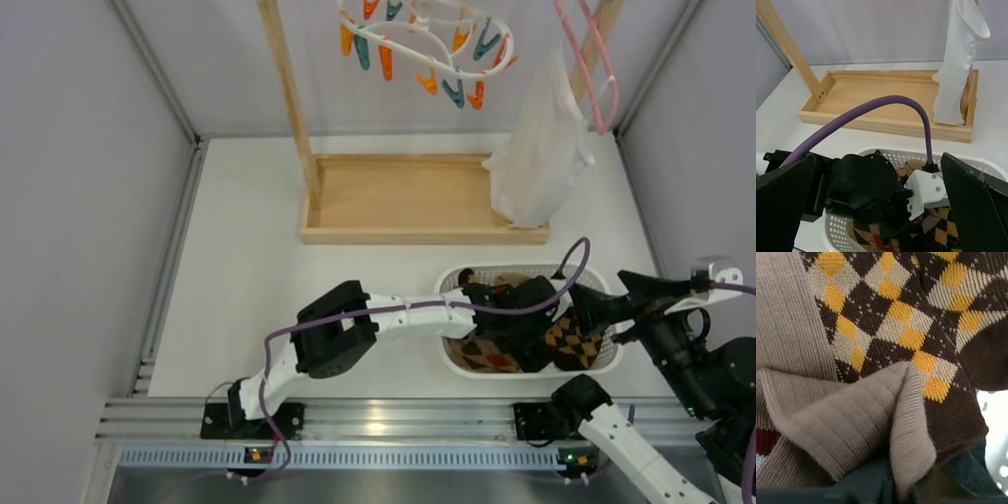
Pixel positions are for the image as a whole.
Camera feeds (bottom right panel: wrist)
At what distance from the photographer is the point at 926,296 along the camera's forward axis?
168 mm

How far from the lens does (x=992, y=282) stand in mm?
151

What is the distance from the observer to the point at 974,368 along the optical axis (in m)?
0.17

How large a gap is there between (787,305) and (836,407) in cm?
4.4

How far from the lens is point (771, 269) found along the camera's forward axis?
11.2cm

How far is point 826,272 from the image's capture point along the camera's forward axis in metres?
0.13

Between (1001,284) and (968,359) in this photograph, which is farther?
(968,359)

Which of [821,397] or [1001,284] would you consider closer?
[821,397]

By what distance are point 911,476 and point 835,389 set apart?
47 millimetres

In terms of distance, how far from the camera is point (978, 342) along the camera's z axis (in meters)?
0.17

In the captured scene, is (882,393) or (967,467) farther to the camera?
(967,467)

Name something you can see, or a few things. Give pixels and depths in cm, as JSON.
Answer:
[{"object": "tan ribbed sock", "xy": [841, 422], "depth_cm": 9.6}]

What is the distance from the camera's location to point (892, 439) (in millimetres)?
94

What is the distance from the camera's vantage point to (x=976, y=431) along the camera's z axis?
0.14 metres

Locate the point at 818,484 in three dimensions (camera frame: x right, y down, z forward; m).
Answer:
(-0.021, 0.036, 0.099)

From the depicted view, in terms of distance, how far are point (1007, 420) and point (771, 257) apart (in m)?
0.15

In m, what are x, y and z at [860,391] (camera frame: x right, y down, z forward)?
(-0.007, 0.005, 0.104)
